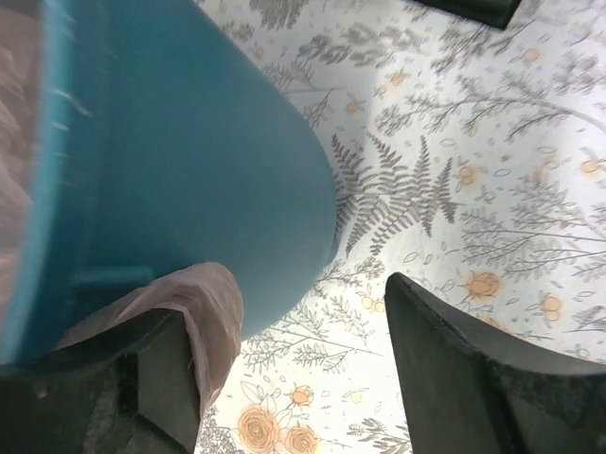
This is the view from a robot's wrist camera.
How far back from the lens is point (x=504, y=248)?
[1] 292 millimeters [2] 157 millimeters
[1]
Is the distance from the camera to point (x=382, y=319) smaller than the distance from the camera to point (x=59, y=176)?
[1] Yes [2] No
[2]
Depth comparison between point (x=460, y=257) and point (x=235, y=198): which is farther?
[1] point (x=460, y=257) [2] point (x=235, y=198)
[1]
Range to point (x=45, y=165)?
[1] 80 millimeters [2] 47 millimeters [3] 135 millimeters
[1]
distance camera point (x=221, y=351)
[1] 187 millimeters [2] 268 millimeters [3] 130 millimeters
[3]
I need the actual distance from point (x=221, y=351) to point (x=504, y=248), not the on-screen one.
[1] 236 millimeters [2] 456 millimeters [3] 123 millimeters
[1]
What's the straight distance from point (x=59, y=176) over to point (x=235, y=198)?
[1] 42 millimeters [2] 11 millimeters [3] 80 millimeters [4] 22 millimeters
[3]
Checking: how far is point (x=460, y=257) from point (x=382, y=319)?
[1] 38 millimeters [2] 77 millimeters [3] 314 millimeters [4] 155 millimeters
[2]
